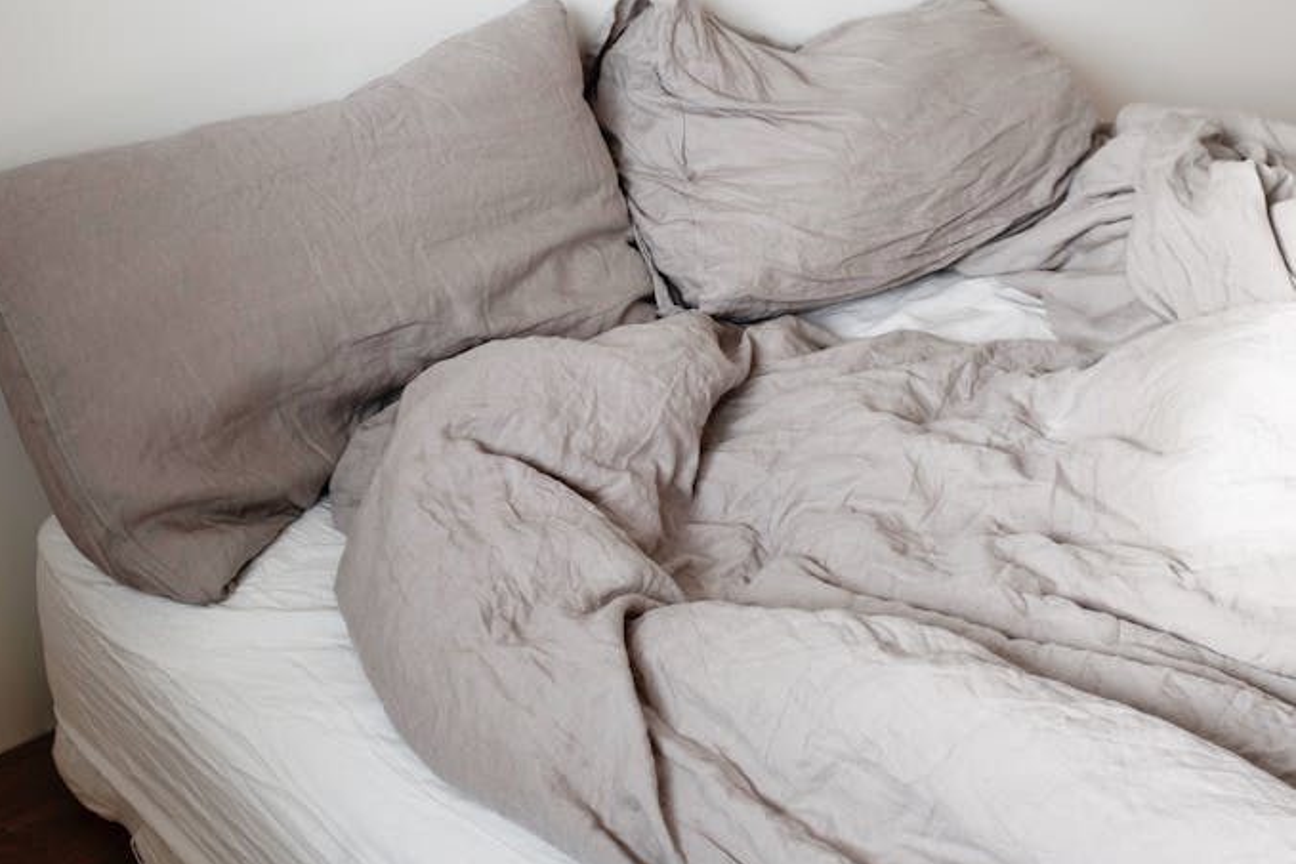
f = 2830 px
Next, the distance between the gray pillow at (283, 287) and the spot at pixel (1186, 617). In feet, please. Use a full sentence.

The distance from the gray pillow at (283, 287) to the spot at pixel (1186, 617) is 3.1 feet.

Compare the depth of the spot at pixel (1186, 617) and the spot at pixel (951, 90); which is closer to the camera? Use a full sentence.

Looking at the spot at pixel (1186, 617) and the spot at pixel (951, 90), the camera sits closer to the spot at pixel (1186, 617).

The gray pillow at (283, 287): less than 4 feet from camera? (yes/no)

No.

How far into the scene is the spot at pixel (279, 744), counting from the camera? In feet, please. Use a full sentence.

The camera sees the spot at pixel (279, 744) at a depth of 8.3 feet.

